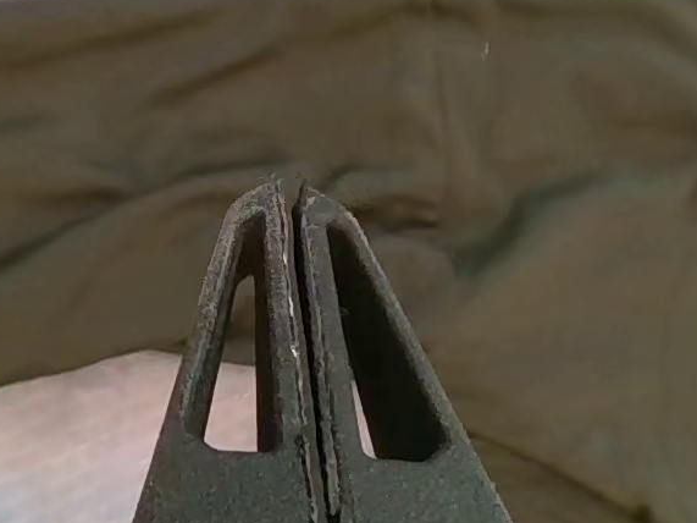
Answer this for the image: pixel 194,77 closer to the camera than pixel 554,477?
Yes.
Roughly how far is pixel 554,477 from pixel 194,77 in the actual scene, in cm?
21.0
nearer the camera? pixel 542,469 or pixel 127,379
pixel 127,379
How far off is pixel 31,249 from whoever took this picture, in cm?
23.9
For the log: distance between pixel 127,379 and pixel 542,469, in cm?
17.1
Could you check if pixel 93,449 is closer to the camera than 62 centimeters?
Yes.
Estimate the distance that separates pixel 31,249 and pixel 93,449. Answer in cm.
7.2
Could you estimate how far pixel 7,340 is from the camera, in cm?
23.9
